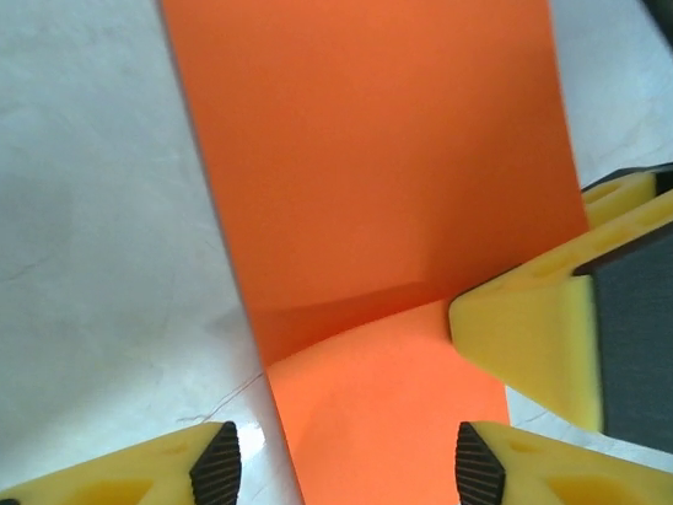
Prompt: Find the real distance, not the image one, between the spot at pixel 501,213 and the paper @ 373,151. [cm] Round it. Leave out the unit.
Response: 5

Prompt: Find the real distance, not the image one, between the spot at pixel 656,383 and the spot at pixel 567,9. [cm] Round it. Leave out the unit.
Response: 17

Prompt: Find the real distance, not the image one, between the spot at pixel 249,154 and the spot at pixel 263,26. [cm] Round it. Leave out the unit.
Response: 3

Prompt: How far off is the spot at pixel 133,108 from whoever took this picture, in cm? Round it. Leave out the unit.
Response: 11

